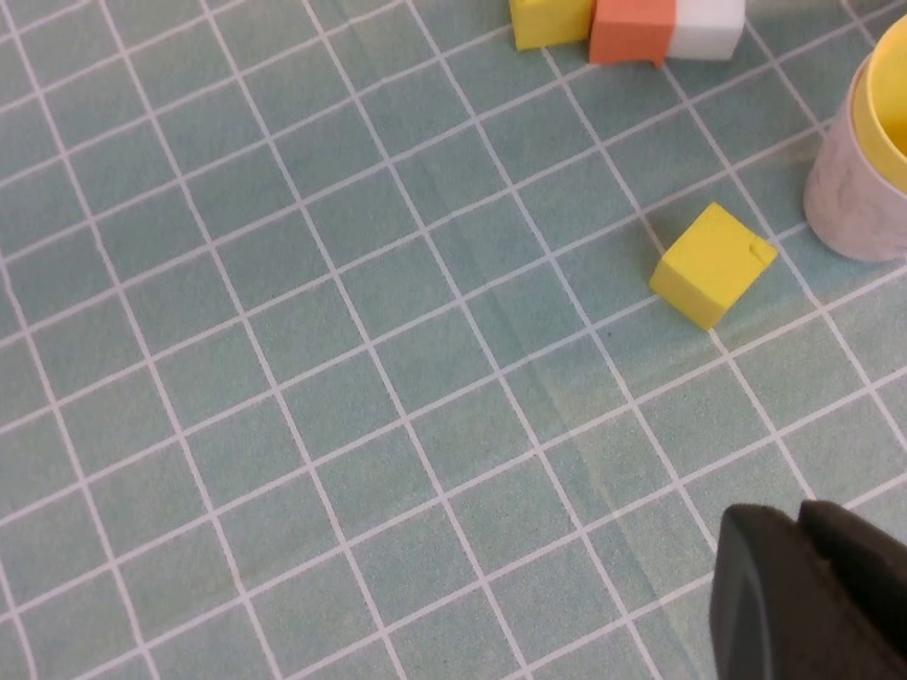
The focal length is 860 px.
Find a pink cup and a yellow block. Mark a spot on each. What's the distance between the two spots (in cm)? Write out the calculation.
Pink cup: at (855, 211), depth ~ 35.4 cm
Yellow block: at (719, 258), depth ~ 36.7 cm
Offset in the image plane ~ 5.4 cm
Depth offset = 36.7 - 35.4 = 1.3 cm
Total distance = sqrt(offset in the image plane**2 + depth offset**2) = sqrt(5.4**2 + 1.3**2) = 5.6 cm
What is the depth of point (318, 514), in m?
0.386
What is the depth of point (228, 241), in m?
0.422
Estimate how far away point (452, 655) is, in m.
0.367
